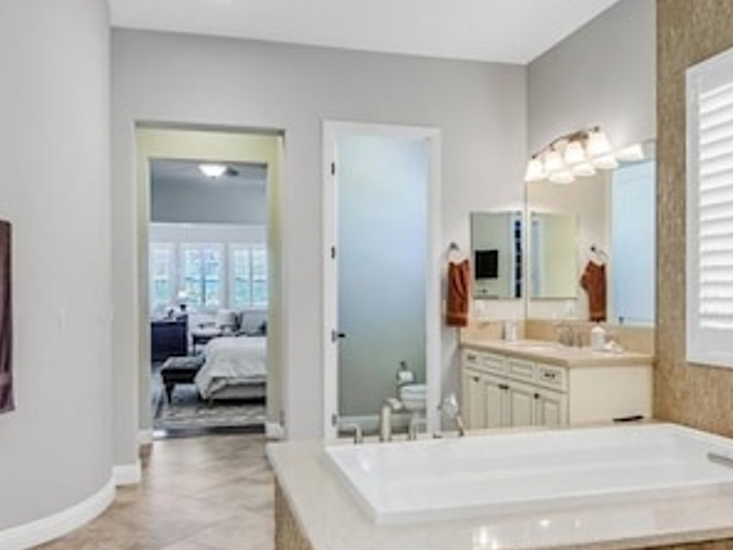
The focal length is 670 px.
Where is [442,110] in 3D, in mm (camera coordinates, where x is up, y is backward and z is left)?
(1149, -4745, -533)

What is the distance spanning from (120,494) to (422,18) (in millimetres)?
3338

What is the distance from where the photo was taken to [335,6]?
12.7 ft

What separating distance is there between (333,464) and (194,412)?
416 centimetres

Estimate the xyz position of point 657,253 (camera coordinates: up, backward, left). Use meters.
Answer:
(0.10, -3.47, -1.51)

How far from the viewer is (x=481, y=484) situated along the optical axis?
277 centimetres

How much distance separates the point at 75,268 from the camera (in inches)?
138

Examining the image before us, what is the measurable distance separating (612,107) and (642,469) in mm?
2046

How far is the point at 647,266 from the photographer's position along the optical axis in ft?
11.8

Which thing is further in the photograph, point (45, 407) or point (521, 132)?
point (521, 132)

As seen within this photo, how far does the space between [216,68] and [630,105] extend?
2.51 meters

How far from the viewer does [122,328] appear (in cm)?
422

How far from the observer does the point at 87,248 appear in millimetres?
3627

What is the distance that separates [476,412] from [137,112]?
291cm

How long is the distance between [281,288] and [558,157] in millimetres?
2117

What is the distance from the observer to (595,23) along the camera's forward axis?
159 inches

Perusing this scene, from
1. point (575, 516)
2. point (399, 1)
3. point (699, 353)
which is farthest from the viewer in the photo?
point (399, 1)

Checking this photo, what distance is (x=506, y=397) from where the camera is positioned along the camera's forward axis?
4.11 metres

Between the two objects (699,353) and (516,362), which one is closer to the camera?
(699,353)

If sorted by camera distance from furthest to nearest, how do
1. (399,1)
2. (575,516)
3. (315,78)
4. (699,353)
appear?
1. (315,78)
2. (399,1)
3. (699,353)
4. (575,516)

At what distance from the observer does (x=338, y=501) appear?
215cm

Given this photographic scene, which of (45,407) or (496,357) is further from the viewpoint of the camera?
(496,357)

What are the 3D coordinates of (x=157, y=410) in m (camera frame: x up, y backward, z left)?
(-1.32, -6.48, 2.02)
